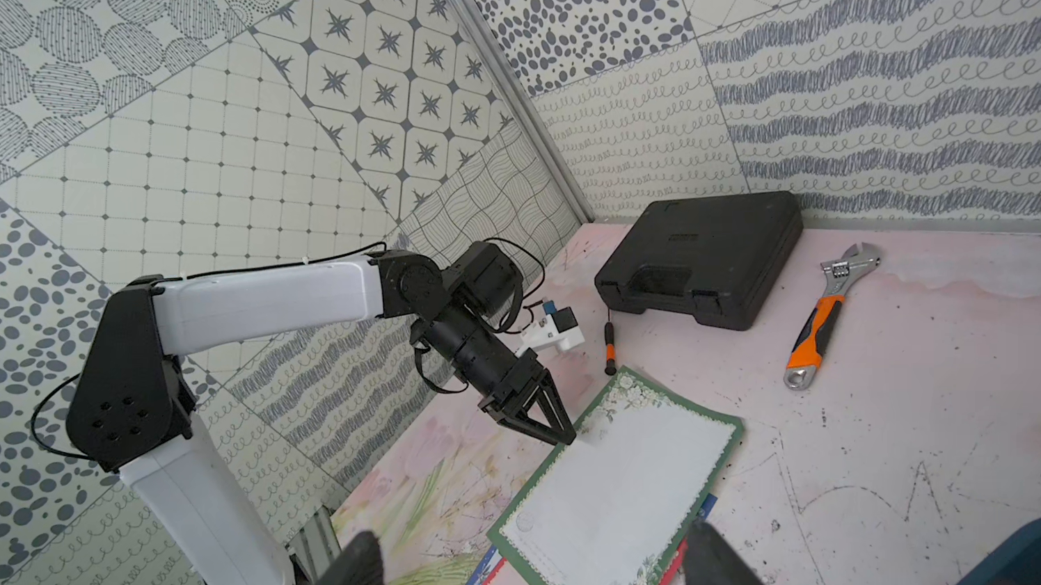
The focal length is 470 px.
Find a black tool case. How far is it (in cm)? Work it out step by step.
Location: (702, 253)
Edge pixels: (624, 239), (784, 264)
Span in pixels = √((784 − 624)² + (264 − 239)²) = 162 px
True span ≈ 22.4 cm
Distance from the camera = focal length × true span ÷ span in pixels = 470 × 22.4 ÷ 162 = 65.0 cm
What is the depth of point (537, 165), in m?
0.97
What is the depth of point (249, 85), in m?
0.68
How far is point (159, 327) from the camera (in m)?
0.36
